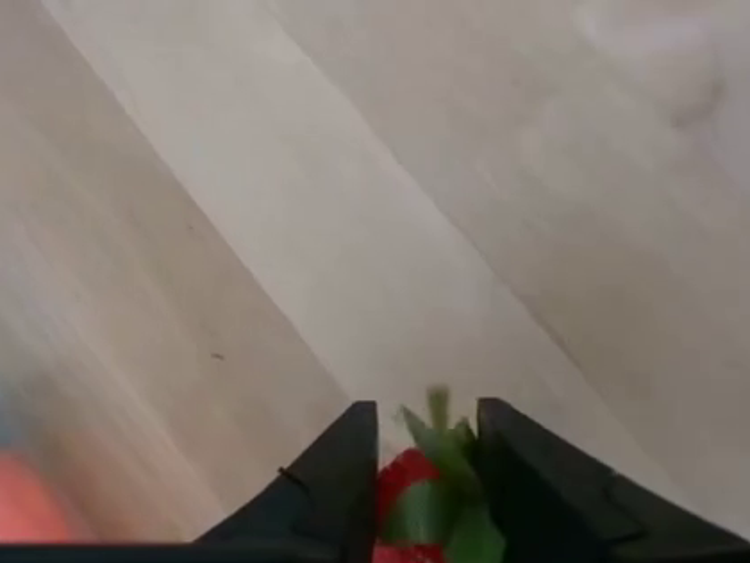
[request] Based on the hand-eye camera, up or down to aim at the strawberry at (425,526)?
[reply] Down
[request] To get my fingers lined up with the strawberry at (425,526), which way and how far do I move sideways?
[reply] Left: 1 millimetre
